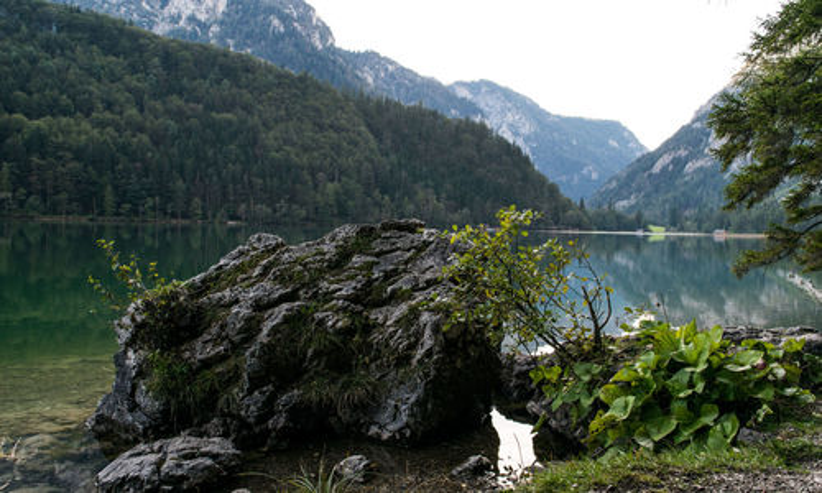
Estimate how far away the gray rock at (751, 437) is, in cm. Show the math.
Endpoints: (737, 434), (766, 439)
Physical size ≈ 29.4 cm
Size in the image = √((766 − 737)² + (439 − 434)²) = 29 px
Focal length ≈ 480 px
Distance = focal length × physical size / size in the image = 480 × 29.4 / 29 = 486.6 cm
